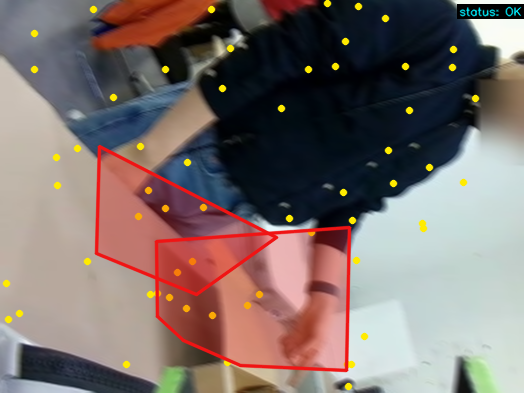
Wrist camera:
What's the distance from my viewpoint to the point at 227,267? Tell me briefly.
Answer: Estimated at 0.74 meters.
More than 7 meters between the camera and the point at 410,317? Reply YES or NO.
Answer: NO
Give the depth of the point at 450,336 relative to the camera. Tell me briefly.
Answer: Somewhere near 3.23 meters.
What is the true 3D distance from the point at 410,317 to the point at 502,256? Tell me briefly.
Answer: 0.86 meters or so.
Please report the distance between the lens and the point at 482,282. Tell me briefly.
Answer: Looks like 3.32 meters.
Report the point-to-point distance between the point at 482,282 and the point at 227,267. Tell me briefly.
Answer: Just about 3.14 meters.
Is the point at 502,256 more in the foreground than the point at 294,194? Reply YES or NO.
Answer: NO
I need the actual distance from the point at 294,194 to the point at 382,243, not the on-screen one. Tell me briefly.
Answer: I'd say 2.40 meters.
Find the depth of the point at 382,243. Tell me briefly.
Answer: Around 3.12 meters.
